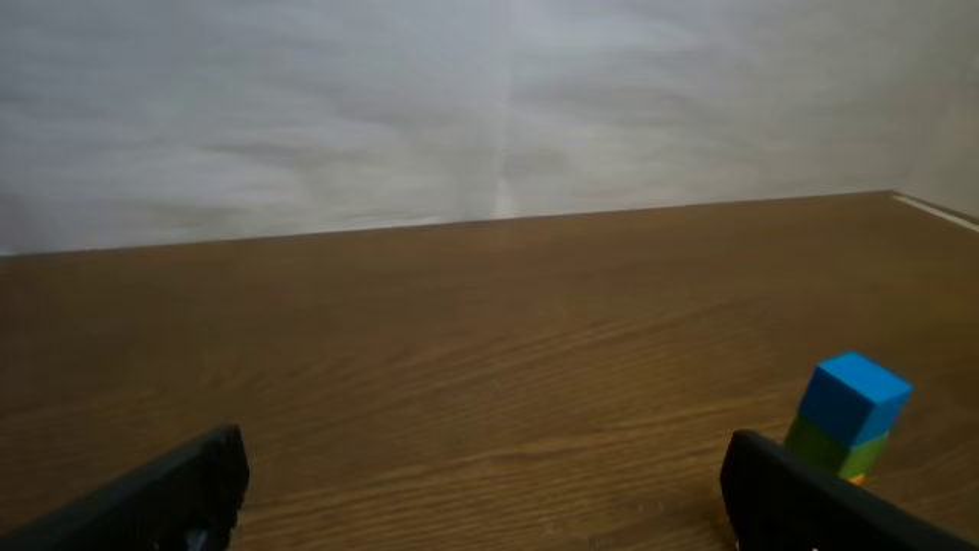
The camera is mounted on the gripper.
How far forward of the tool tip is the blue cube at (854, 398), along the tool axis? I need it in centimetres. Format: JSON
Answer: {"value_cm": 11.1}
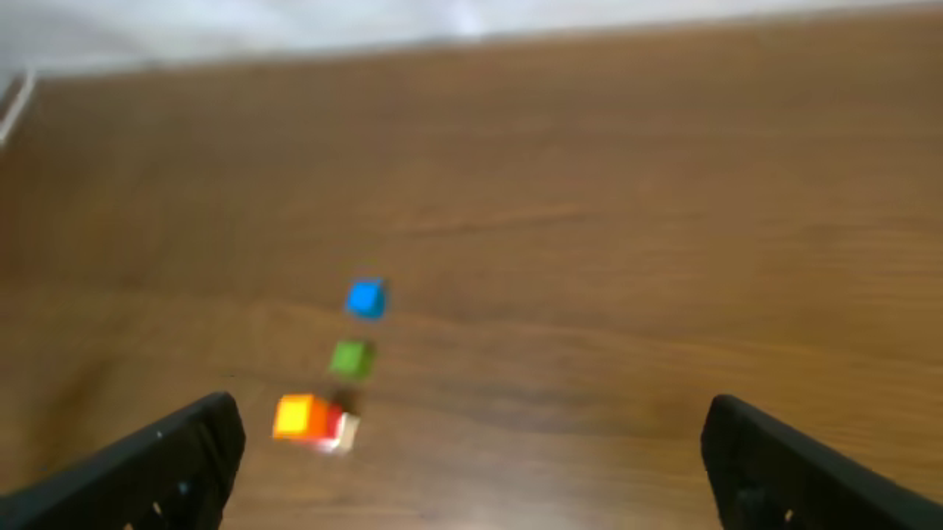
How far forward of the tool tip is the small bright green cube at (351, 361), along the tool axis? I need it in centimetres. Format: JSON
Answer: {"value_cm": 27.2}
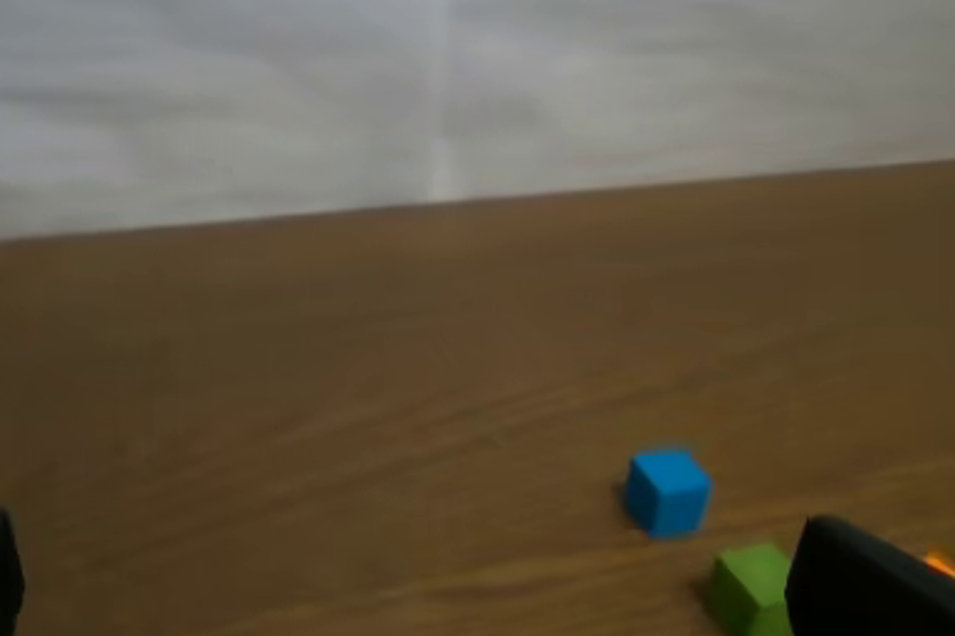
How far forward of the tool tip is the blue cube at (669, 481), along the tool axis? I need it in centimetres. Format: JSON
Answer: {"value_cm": 21.3}
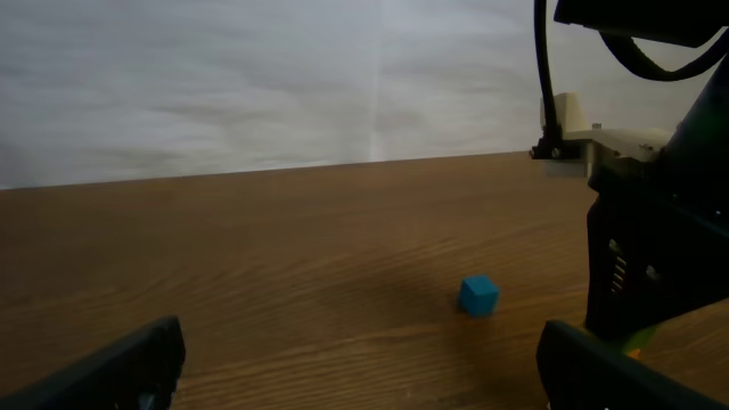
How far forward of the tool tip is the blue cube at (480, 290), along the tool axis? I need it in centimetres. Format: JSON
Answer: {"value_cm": 21.8}
